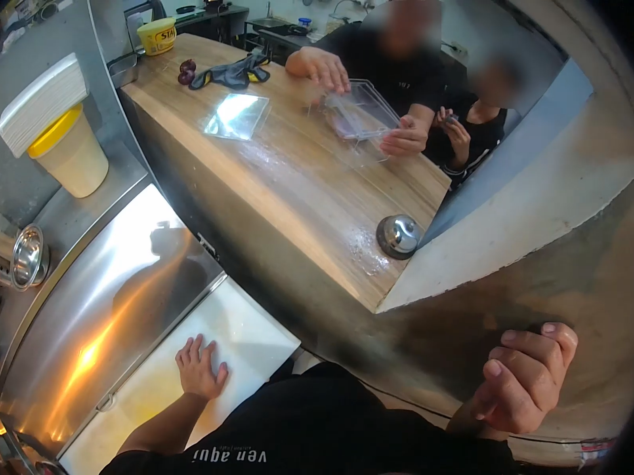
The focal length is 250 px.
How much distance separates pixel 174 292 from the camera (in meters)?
0.550

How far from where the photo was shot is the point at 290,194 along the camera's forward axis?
1.363ft

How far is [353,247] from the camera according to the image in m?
0.400

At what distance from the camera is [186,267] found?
55.0 centimetres

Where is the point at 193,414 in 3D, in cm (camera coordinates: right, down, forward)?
(-29.0, 43.4, 41.9)

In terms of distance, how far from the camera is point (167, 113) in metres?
0.455

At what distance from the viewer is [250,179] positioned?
41.3cm

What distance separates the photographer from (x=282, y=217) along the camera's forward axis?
0.396 metres

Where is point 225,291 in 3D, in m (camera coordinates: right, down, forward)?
(-0.253, 0.151, 0.633)

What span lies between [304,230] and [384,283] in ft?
0.516

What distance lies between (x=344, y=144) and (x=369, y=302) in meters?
0.320

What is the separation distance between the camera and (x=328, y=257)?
385 millimetres

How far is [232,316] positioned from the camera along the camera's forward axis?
60.8cm

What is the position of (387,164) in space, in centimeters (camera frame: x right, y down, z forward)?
(15.2, -15.4, 49.2)
